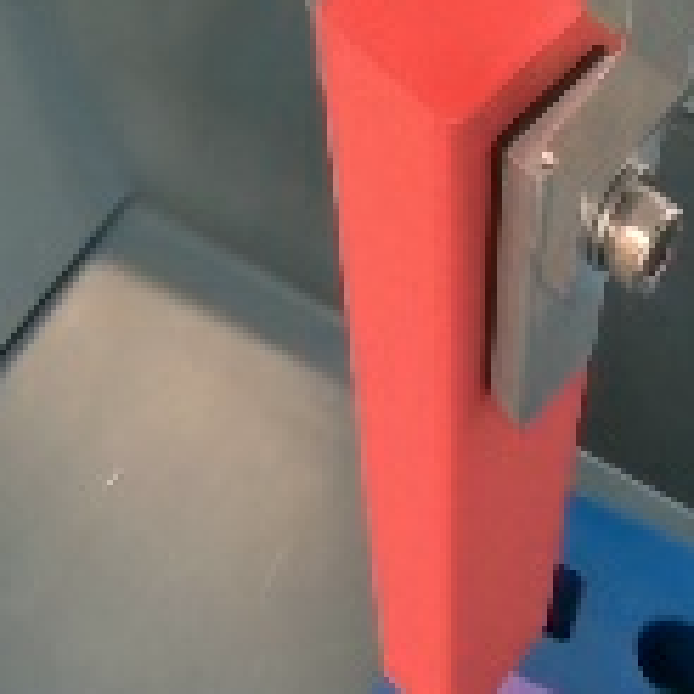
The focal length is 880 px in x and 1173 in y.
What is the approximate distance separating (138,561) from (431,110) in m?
0.371

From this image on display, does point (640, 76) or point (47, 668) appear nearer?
point (640, 76)

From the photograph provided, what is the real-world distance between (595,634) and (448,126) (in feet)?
0.954

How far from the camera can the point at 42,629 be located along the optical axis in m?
0.435

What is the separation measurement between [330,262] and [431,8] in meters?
0.390

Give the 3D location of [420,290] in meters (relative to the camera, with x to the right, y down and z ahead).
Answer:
(0.011, -0.006, 0.134)

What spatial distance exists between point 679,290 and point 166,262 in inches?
11.94

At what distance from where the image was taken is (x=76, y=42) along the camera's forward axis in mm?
543

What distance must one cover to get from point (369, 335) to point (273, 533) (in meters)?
0.313

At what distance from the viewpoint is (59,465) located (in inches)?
19.04

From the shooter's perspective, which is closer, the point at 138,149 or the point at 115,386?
the point at 115,386

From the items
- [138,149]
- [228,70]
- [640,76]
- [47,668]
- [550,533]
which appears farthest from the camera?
[138,149]

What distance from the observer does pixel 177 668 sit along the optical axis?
42.1 cm

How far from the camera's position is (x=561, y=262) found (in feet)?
0.401

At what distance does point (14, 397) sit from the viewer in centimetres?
50.8

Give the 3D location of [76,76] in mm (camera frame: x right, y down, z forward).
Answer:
(-161, -120, 557)

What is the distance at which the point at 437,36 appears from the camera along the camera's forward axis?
12.1 cm

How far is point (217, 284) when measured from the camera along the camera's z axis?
0.542 m

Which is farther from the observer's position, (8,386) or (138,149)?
(138,149)

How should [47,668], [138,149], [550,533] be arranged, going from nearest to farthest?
[550,533], [47,668], [138,149]

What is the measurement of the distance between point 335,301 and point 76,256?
6.46 inches

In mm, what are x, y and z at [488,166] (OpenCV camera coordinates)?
(19, -18, 120)

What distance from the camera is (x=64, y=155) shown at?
558 millimetres
